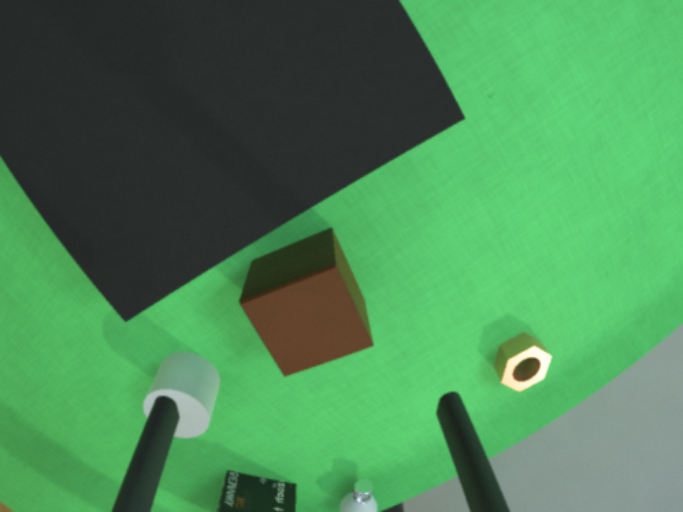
What's the z-distance of the bulb located at (359, 504) from the camera? Measure in centimeters. Leave out the unit.
23.5
So how far away from us is the cap located at (188, 390) in this picture? Measure in centimeters. Leave out the unit.
17.9
Now find how far the bulb located at (359, 504) is from the nut located at (526, 368). Measure in centimeters. Leave out the unit.
12.9
How far is the cap located at (188, 390) to the box located at (177, 81)? Measure in centimeters. Leave out the unit.
13.7
Need depth of the box located at (177, 81) from the camera. Measure in centimeters. Leave out the unit.
9.5
